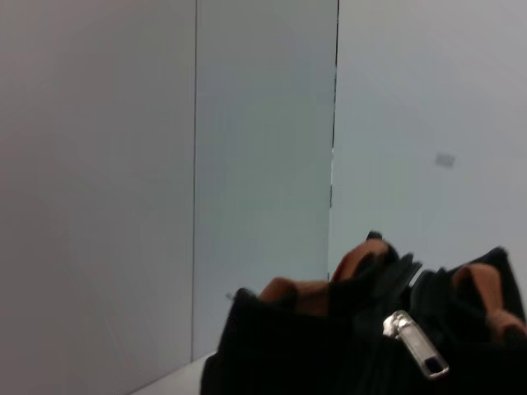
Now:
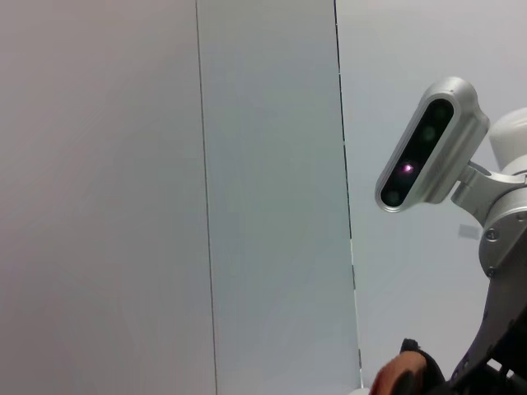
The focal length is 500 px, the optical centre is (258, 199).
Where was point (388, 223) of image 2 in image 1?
[370, 146]
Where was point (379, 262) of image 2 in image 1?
[356, 183]
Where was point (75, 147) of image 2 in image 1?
[69, 27]
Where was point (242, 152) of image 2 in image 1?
[234, 57]
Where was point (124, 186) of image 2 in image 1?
[116, 74]
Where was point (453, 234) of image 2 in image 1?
[430, 161]
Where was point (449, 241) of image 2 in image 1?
[425, 167]
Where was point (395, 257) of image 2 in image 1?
[372, 180]
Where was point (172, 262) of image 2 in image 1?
[159, 156]
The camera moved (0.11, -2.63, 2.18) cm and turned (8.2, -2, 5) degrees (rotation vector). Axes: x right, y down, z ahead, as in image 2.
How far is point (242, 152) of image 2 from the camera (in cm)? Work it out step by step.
In image 1: (234, 57)
Lens distortion: small
Without the rotation = (234, 57) rotated by (-8.2, 2, -5) degrees = (243, 134)
Shift in y = 134 - 152 = -18 px
Pixels from centre = 134 - 199 = -65 px
Depth = (focal length * move down - pixels from centre * move ahead) / shift = (500 * (-2.63) - (-65) * 2.18) / (-18) = (-1315 - (-141.7)) / (-18) = -1173.3 / (-18) = 65.2 cm
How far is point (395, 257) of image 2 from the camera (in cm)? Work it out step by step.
In image 1: (372, 180)
Lens distortion: small
Without the rotation = (372, 180) rotated by (-8.2, 2, -5) degrees = (392, 241)
Shift in y = 241 - 257 = -16 px
Pixels from centre = 241 - 199 = 42 px
Depth = (focal length * move down - pixels from centre * move ahead) / shift = (500 * (-2.63) - 42 * 2.18) / (-16) = (-1315 - 91.56) / (-16) = -1406.56 / (-16) = 87.9 cm
